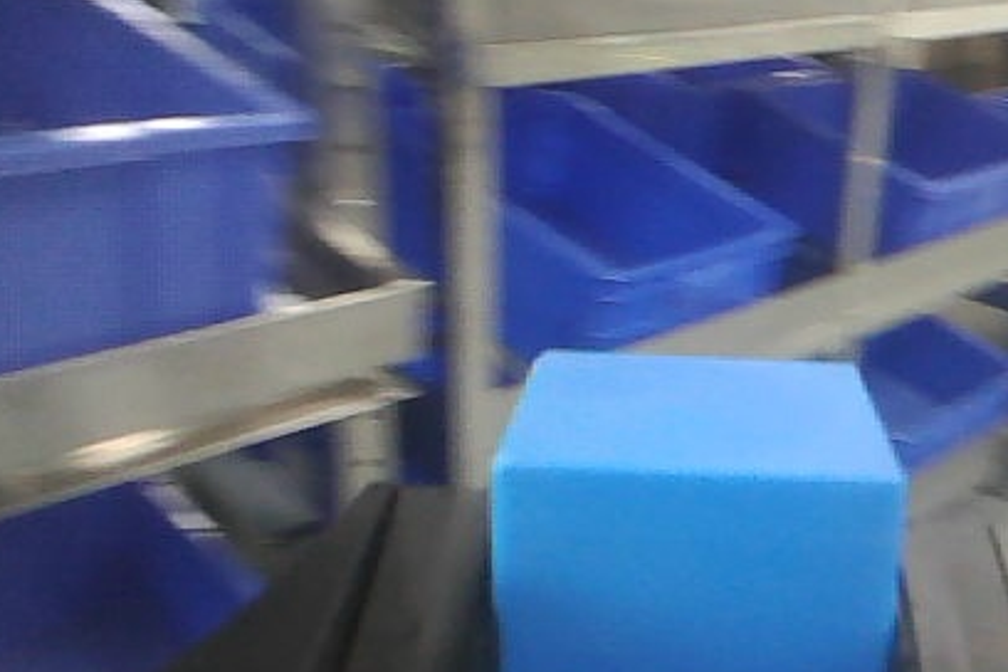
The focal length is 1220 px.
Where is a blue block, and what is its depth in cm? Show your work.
Pixel: (697, 515)
Opposite edges: (496, 583), (896, 601)
Apparent span = sqrt((896 - 496)**2 + (601 - 583)**2) = 400 px
Real span ~ 3.3 cm
Depth = focal length * real span / apparent span = 1220 * 3.3 / 400 = 10.1 cm
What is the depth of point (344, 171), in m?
1.016
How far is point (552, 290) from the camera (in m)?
1.302
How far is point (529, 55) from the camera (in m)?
1.110
